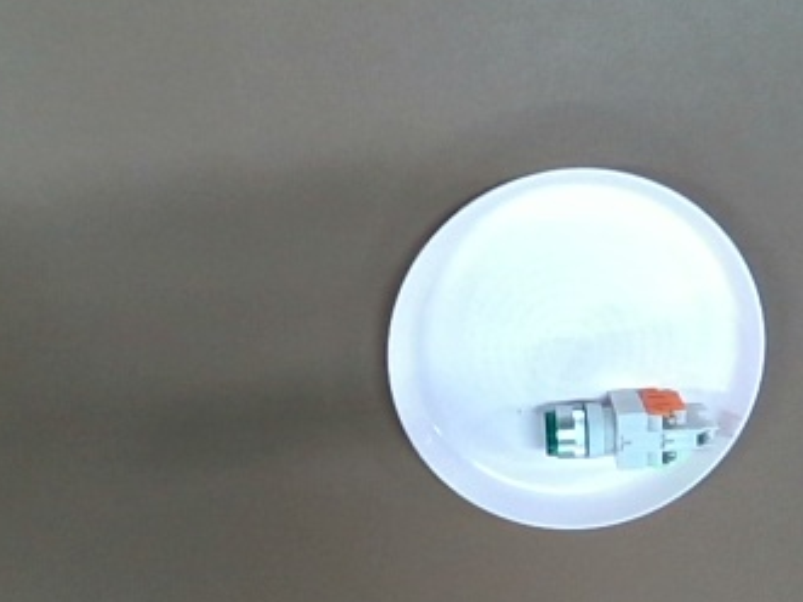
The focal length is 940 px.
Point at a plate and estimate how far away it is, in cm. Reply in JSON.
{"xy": [578, 285], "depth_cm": 46.0}
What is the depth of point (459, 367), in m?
0.479
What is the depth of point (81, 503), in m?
0.526
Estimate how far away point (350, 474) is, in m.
0.510
